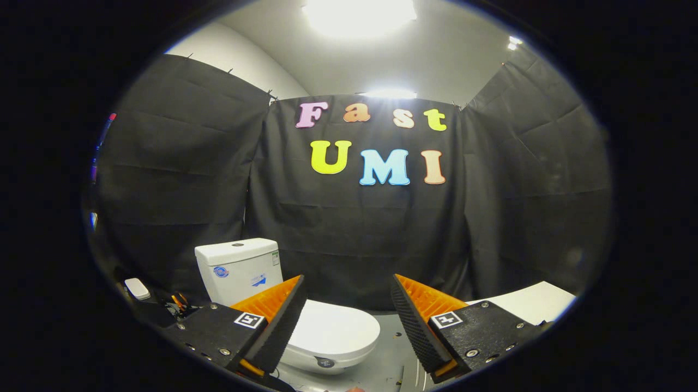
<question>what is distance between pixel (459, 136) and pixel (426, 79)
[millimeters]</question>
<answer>1653 mm</answer>
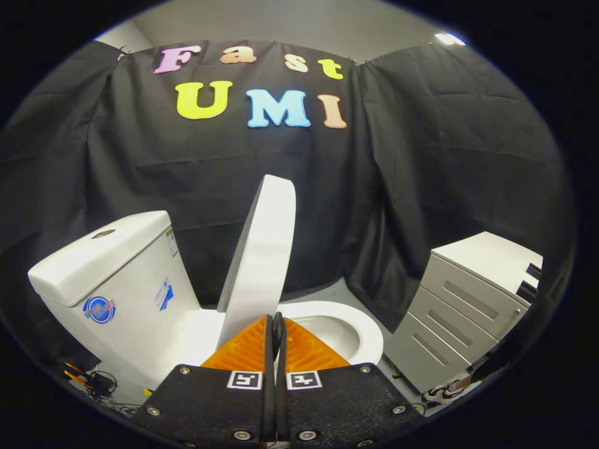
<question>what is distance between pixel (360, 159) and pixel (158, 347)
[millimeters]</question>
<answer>1403 mm</answer>
